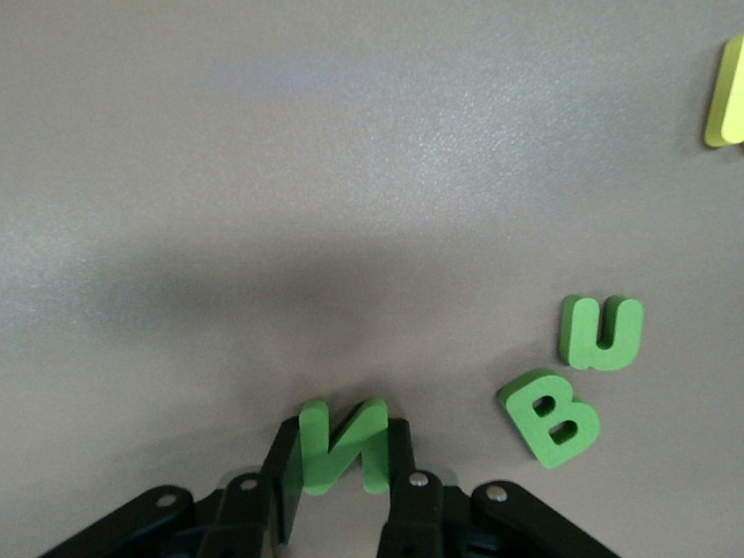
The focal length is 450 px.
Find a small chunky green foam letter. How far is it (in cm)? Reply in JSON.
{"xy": [559, 427], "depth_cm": 15.6}
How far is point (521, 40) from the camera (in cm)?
13.8
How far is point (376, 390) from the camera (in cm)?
15.4
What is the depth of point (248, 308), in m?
0.149
